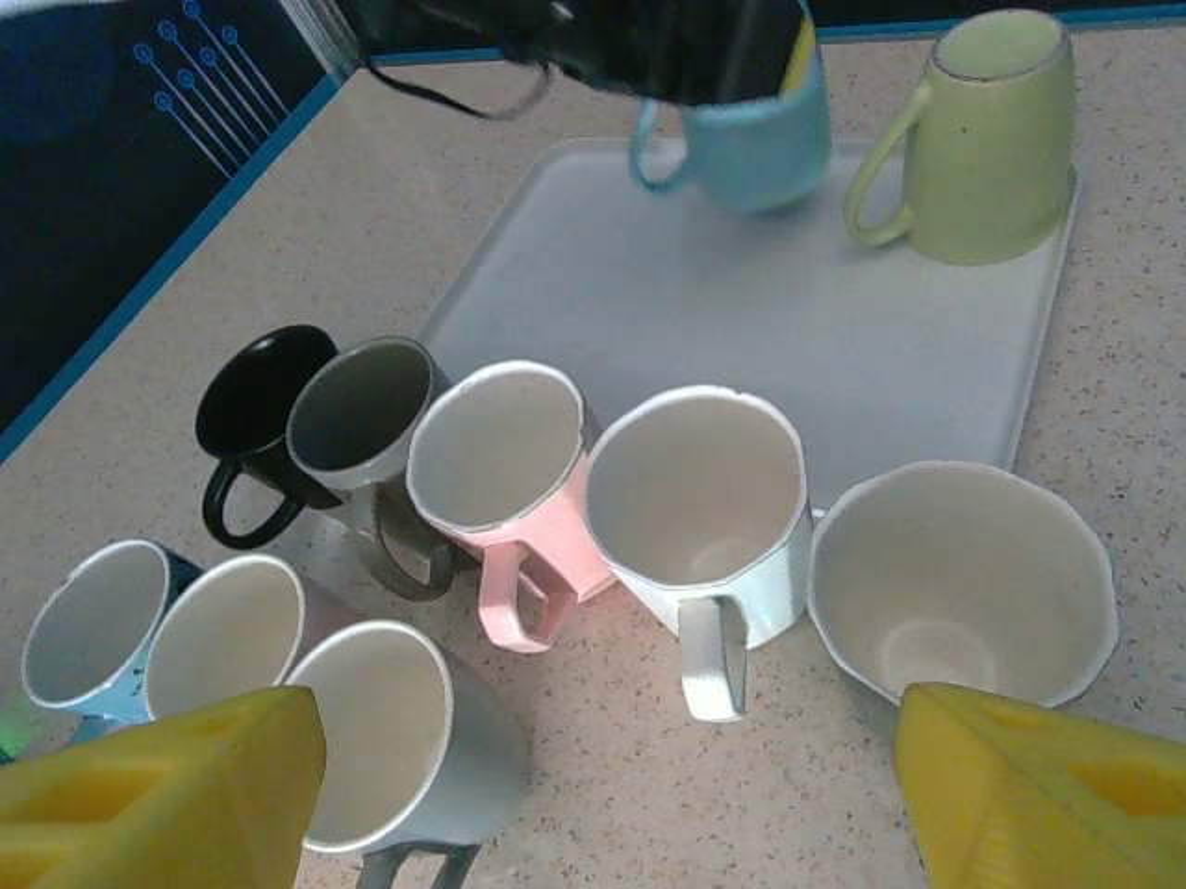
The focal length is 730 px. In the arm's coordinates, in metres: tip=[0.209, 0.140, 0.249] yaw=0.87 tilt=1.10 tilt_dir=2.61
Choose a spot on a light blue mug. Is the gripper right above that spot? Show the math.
Light blue mug: at (84, 656)
Spot straight below the gripper: (800, 879)
Error right in the picture ≈ -0.326 m
Error up in the picture ≈ 0.099 m
Picture right, in the arm's axes = (cos(yaw), sin(yaw)) = (cos(0.87), sin(0.87)) = (0.645, 0.764)
Picture up, in the arm's axes = (-sin(yaw), cos(yaw)) = (-0.764, 0.645)
Move = error right × picture right + error up × picture up = -0.326 × (0.645, 0.764) + 0.099 × (-0.764, 0.645) = (-0.286, -0.185) m
New position = tip + move = (0.209, 0.140) + (-0.286, -0.185) = (-0.077, -0.045) m
Length of the move = √((-0.286)² + (-0.185)²) = 0.341 m
Lined up (within 0.02 m)? 0.341 ≥ 0.02, so no
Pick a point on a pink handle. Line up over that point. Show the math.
Pink handle: at (504, 556)
Spot straight below the gripper: (800, 879)
Error right in the picture ≈ -0.086 m
Error up in the picture ≈ 0.105 m
Picture right, in the arm's axes = (cos(yaw), sin(yaw)) = (cos(0.87), sin(0.87)) = (0.645, 0.764)
Picture up, in the arm's axes = (-sin(yaw), cos(yaw)) = (-0.764, 0.645)
Move = error right × picture right + error up × picture up = -0.086 × (0.645, 0.764) + 0.105 × (-0.764, 0.645) = (-0.136, 0.002) m
New position = tip + move = (0.209, 0.140) + (-0.136, 0.002) = (0.073, 0.142) m
Length of the move = √((-0.136)² + 0.002²) = 0.136 m
Lined up before the move (within 0.02 m)? 0.136 ≥ 0.02, so no
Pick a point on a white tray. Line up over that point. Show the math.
White tray: at (899, 356)
Spot straight below the gripper: (800, 879)
Error right in the picture ≈ 0.092 m
Error up in the picture ≈ 0.240 m
Picture right, in the arm's axes = (cos(yaw), sin(yaw)) = (cos(0.87), sin(0.87)) = (0.645, 0.764)
Picture up, in the arm's axes = (-sin(yaw), cos(yaw)) = (-0.764, 0.645)
Move = error right × picture right + error up × picture up = 0.092 × (0.645, 0.764) + 0.240 × (-0.764, 0.645) = (-0.124, 0.225) m
New position = tip + move = (0.209, 0.140) + (-0.124, 0.225) = (0.085, 0.365) m
Length of the move = √((-0.124)² + 0.225²) = 0.257 m
Lined up before the move (within 0.02 m)? 0.257 ≥ 0.02, so no
